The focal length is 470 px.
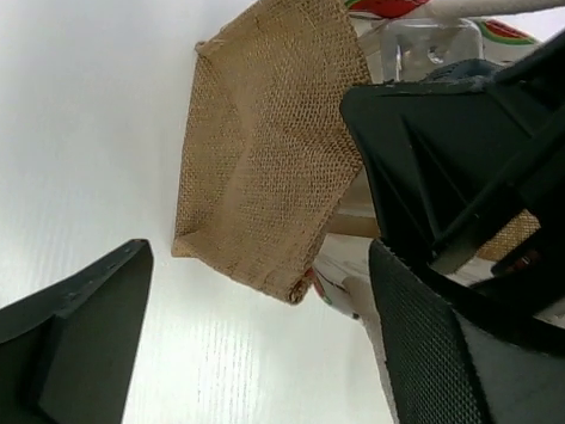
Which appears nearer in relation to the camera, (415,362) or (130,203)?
(415,362)

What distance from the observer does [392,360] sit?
0.421 feet

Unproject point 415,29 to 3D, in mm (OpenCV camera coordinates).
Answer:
(50, -69, 175)

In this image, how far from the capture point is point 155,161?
0.291 meters

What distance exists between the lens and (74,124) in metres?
0.269

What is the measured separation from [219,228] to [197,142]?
0.211 feet

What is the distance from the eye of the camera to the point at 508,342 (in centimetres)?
7.2

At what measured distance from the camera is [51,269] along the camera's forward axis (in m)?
0.266

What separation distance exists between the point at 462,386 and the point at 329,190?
0.103 m

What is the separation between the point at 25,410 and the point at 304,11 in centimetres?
16.4

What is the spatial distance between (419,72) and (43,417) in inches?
6.17

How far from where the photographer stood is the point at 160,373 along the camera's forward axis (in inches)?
11.72

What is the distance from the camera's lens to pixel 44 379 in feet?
0.255

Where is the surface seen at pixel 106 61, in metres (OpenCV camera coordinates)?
(-0.108, -0.092, 0.276)

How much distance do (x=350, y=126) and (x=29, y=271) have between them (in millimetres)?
206

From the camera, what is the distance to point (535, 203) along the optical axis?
0.101 meters

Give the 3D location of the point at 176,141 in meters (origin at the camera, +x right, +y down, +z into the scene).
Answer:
(-0.069, -0.046, 0.296)

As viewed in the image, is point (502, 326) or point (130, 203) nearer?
point (502, 326)

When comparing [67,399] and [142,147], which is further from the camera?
[142,147]

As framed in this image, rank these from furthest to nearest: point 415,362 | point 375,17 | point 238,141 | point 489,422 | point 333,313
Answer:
point 333,313
point 238,141
point 375,17
point 415,362
point 489,422

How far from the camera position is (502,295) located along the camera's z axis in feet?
0.397

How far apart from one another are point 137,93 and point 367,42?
162 millimetres

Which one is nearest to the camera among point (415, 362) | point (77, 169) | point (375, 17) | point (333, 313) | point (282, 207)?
point (415, 362)
